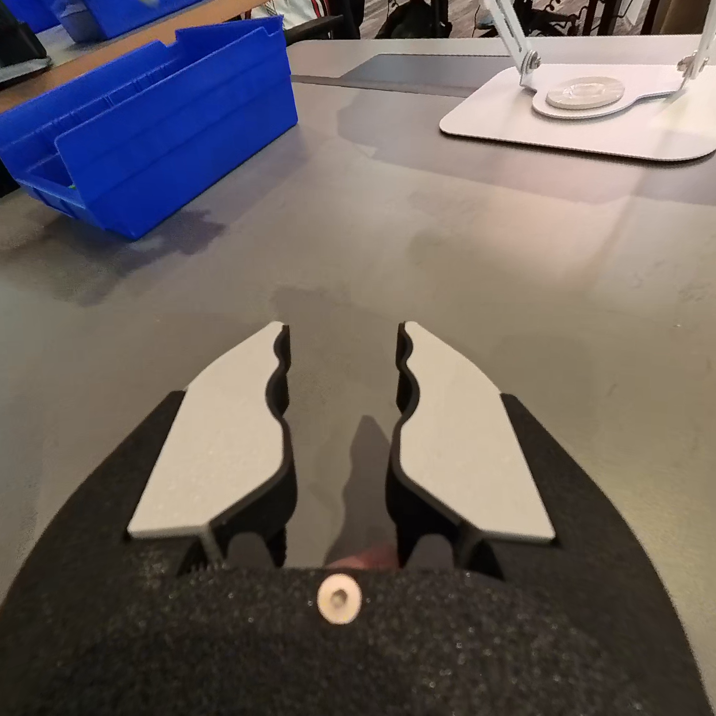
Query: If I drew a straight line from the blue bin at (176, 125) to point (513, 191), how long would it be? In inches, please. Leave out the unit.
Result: 12.5
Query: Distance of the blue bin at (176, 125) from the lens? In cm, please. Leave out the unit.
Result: 33.6
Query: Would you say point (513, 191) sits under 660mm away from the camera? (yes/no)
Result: yes
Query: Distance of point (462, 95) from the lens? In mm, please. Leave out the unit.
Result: 410
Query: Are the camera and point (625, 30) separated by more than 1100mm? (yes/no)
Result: yes
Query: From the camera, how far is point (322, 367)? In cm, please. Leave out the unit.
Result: 21.8
